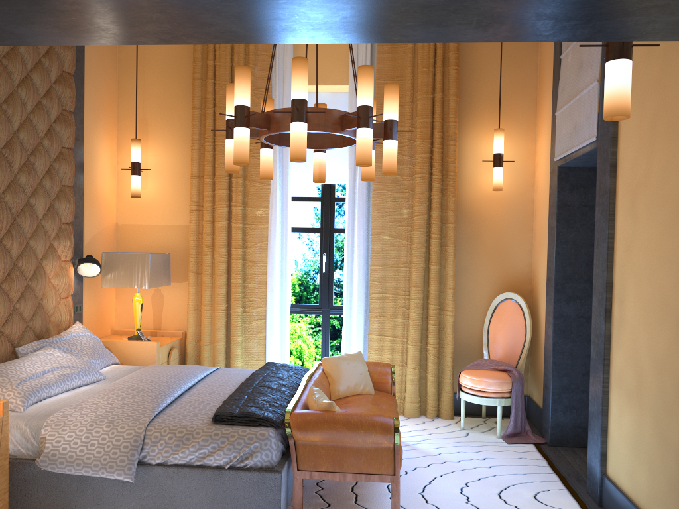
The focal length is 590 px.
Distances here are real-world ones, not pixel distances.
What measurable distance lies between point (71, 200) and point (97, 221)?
0.65 metres

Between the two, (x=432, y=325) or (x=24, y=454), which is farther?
(x=432, y=325)

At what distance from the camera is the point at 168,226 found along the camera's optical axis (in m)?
5.58

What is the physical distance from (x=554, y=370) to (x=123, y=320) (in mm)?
3894

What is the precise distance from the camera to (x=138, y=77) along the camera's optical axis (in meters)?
5.56

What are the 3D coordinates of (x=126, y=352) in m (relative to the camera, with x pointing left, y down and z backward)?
(1.78, 0.72, -4.92)

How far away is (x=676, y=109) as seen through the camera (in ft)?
8.95

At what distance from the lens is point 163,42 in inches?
69.8

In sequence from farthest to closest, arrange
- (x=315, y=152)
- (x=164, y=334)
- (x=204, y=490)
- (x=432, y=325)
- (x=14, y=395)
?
(x=164, y=334) > (x=432, y=325) > (x=315, y=152) > (x=14, y=395) > (x=204, y=490)

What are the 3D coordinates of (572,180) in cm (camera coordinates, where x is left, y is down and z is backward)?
(-178, -66, -448)

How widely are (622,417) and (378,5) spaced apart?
2.76 meters

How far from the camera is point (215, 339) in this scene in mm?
5339

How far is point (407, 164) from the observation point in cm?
524

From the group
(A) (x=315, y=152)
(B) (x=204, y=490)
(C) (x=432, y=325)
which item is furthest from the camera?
(C) (x=432, y=325)

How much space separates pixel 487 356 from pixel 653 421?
91.9 inches

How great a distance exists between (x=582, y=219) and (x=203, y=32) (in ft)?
11.8

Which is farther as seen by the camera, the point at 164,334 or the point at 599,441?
the point at 164,334

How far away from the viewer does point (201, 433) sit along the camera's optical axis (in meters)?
3.11

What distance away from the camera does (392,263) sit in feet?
17.3

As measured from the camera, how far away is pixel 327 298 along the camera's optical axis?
571 cm

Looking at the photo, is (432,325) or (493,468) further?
(432,325)

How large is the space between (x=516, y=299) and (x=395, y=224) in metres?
1.25

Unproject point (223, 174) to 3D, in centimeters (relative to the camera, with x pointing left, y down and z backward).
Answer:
(104, -83, -530)
